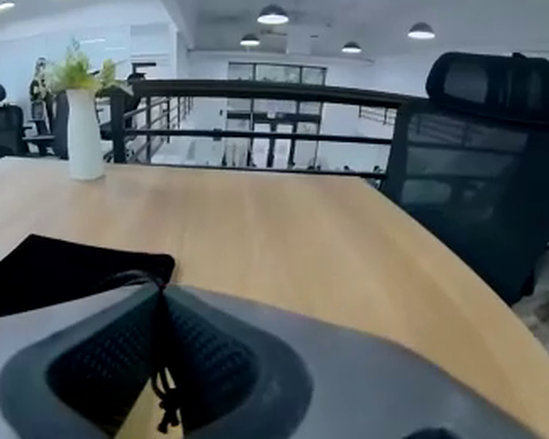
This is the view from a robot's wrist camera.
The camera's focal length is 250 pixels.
What's the camera's distance to the bag at x=24, y=282? No need to be exact. Answer: 218 mm.
Depth check: which is nearer the camera, the spot at pixel x=383, y=300 or the spot at pixel x=317, y=333? Answer: The spot at pixel x=317, y=333.
i need the depth for the spot at pixel x=377, y=302
No need to be exact. Answer: 352 mm.
How far away does the spot at pixel x=114, y=119 sit from the point where this was shot? No need to be exact. Answer: 914 mm.
what is distance of the spot at pixel x=19, y=138 to the camera
No need to be exact. Answer: 912 mm.
Estimate the distance between the camera and the spot at pixel x=277, y=97. No need to be exact. Answer: 1041 mm.
I'm wondering how far the bag at x=24, y=282 is from the spot at pixel x=317, y=333. No need to be exact. Answer: 337 mm.
